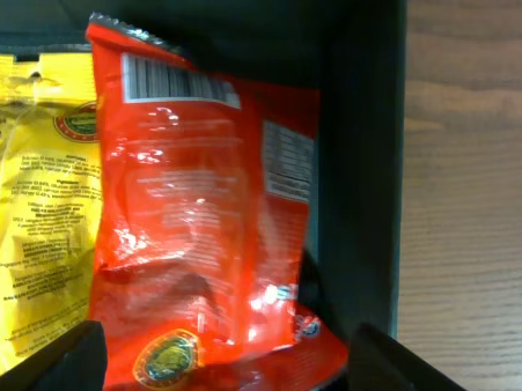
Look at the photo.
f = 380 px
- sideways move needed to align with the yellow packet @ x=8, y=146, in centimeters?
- About 8.6 centimeters to the left.
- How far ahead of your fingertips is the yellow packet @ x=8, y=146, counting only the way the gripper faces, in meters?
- The yellow packet @ x=8, y=146: 0.076 meters.
